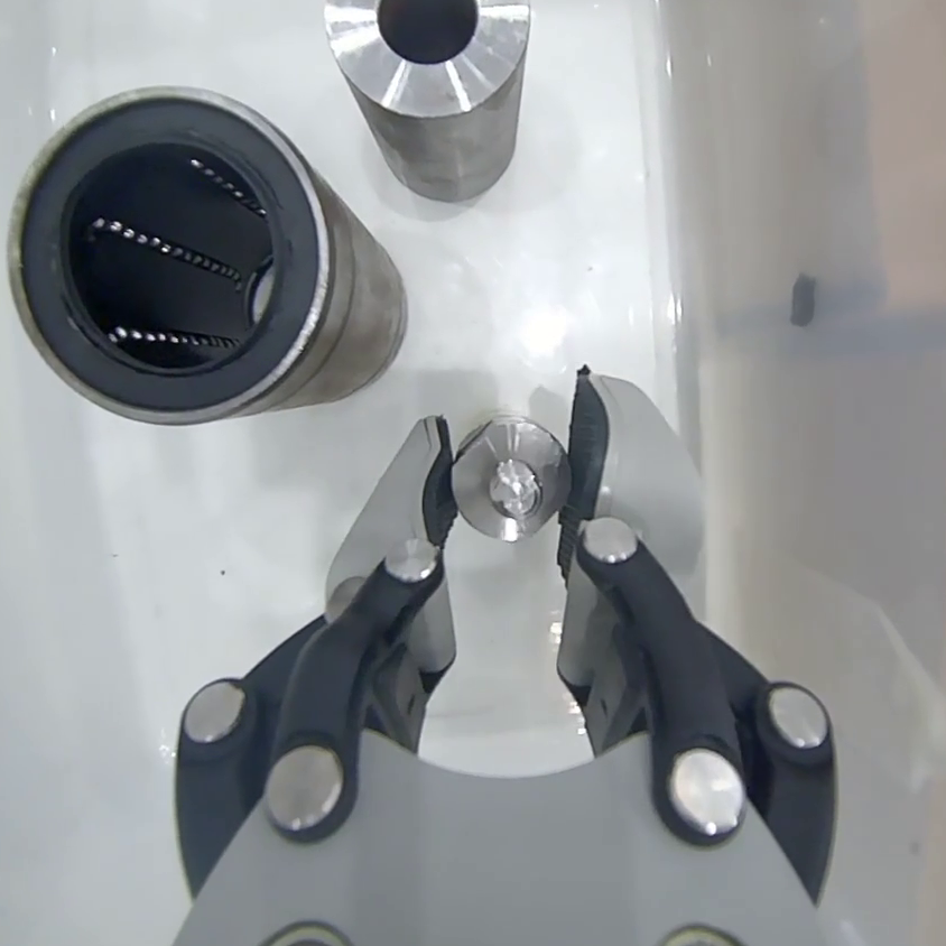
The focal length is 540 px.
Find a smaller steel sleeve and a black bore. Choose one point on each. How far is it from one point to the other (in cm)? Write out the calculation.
Smaller steel sleeve: at (430, 49), depth ≈ 10.3 cm
Black bore: at (167, 261), depth ≈ 10.5 cm
Difference across the image ≈ 6.7 cm
Depth difference = 10.5 - 10.3 = 0.2 cm
Total distance = √(difference across the image² + depth difference²) = √(6.7² + 0.2²) = 6.7 cm
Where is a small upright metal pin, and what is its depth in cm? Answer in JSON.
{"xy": [510, 499], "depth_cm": 11.1}
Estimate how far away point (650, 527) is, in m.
0.10
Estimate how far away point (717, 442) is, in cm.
14.8
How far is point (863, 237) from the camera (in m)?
0.08
